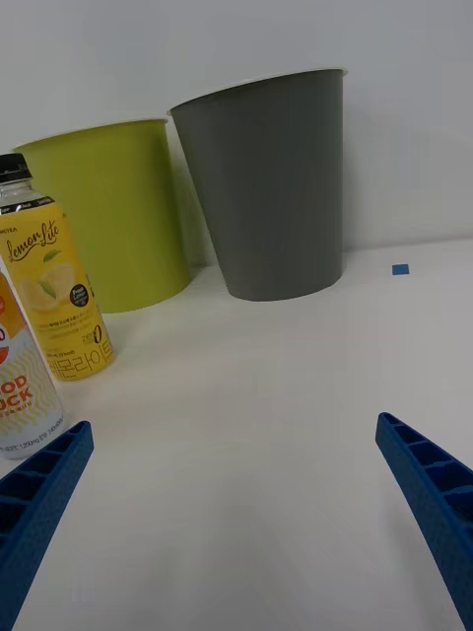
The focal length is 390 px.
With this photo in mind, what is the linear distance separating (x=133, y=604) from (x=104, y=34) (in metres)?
0.66

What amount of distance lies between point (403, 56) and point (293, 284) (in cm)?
31.0

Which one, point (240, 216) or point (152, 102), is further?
point (152, 102)

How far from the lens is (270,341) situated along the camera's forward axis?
0.37 meters

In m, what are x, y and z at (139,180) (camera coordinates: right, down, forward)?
(-0.118, -0.166, 0.473)

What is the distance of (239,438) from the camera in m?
0.26

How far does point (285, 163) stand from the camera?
0.39 metres

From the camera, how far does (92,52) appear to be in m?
0.55

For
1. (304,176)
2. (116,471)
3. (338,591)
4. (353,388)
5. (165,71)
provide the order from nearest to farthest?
(338,591) < (116,471) < (353,388) < (304,176) < (165,71)

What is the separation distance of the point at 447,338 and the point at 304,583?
0.23 meters

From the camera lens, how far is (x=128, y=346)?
425 mm

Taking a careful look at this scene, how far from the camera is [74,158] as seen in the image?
43.1 cm

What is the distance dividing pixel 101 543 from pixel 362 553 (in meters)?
0.13

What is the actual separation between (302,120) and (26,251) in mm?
282

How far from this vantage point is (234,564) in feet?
0.59

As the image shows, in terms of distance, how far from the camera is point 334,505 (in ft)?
0.65

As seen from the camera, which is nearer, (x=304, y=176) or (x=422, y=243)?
(x=304, y=176)

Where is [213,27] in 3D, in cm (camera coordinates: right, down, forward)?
(-2.9, -37.9, 50.1)

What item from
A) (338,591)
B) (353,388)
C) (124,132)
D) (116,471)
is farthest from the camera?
(124,132)

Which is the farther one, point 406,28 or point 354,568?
point 406,28

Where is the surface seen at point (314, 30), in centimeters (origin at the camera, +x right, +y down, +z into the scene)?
(9.9, -35.6, 47.5)

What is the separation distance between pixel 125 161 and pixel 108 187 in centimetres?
3.7

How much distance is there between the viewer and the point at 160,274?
529 millimetres
